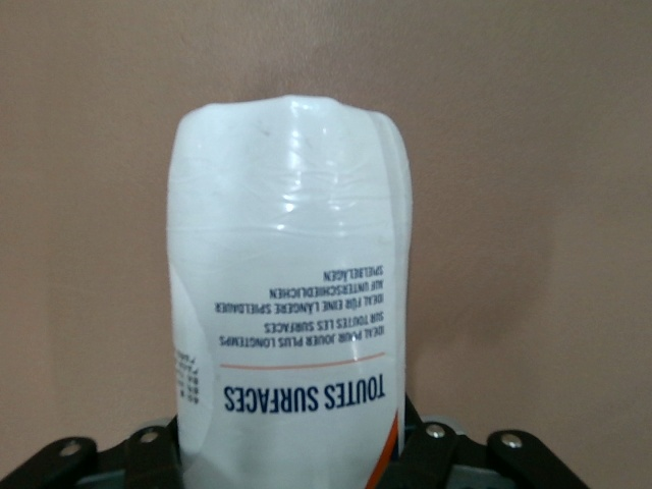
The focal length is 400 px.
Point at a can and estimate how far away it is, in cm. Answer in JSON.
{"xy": [291, 276], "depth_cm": 9.1}
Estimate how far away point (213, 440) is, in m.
0.096
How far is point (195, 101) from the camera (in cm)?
16.6
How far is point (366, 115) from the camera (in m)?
0.100
